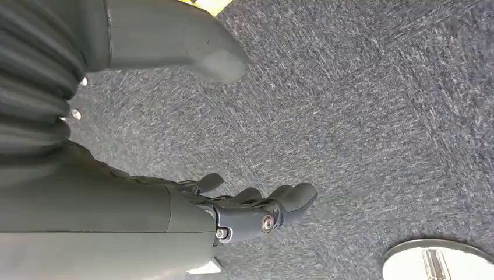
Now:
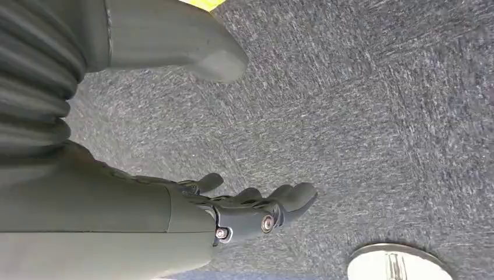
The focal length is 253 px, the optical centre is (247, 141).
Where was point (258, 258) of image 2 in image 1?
[285, 267]
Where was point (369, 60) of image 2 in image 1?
[377, 47]
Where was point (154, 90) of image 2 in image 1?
[164, 105]
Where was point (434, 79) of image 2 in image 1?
[450, 55]
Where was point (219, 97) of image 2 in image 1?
[228, 105]
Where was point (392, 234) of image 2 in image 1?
[426, 228]
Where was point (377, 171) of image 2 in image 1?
[400, 162]
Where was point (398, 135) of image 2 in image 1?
[418, 120]
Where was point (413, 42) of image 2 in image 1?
[421, 20]
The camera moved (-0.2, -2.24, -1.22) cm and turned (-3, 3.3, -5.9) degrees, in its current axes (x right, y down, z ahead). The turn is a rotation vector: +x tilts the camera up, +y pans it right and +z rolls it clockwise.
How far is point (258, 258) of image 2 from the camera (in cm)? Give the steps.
Match in image 1: (285, 267)
Lens distortion: small
Without the rotation = (285, 267) rotated by (3, -3.3, 5.9) degrees = (257, 253)
Parallax in y = 253 - 258 = -5 px, too small to triangulate
Depth by eye ≈ 95.1 cm
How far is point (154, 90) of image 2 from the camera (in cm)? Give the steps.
Match in image 1: (164, 105)
Lens distortion: small
Without the rotation = (164, 105) rotated by (3, -3.3, 5.9) degrees = (152, 81)
Parallax in y = 81 - 90 = -9 px, too small to triangulate
Depth by eye ≈ 79.2 cm
